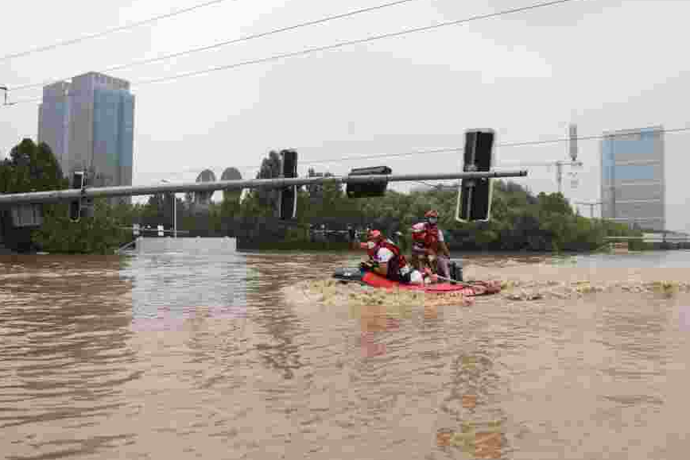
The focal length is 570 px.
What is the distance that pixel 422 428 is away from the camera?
4.15 m

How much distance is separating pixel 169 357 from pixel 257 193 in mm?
70239

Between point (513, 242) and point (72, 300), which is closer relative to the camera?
point (72, 300)

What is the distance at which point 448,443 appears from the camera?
3.85m

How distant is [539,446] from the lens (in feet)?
12.4

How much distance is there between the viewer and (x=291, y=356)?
6738mm

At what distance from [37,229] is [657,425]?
158 feet

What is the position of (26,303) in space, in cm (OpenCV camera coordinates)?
(-676, 155, 1219)

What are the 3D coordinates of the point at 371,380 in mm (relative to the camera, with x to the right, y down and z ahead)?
(260, 1472, 5584)

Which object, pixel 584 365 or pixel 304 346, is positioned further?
pixel 304 346

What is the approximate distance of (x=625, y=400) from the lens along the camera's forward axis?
15.9 ft

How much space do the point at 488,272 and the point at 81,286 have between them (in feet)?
58.3

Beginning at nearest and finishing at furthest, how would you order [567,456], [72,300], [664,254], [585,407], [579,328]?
[567,456]
[585,407]
[579,328]
[72,300]
[664,254]

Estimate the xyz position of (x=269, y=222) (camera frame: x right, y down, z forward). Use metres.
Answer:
(-9.89, -1.05, 75.24)

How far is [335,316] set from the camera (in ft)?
34.2

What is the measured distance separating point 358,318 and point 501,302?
425cm

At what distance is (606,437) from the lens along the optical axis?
3932 mm

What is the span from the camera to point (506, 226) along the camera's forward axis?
231ft

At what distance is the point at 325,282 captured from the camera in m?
16.0

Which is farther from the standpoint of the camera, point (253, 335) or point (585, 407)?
point (253, 335)

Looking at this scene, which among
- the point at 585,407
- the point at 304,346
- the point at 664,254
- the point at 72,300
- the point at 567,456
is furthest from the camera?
the point at 664,254

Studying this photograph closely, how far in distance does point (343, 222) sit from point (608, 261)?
3641 cm

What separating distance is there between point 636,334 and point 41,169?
157ft
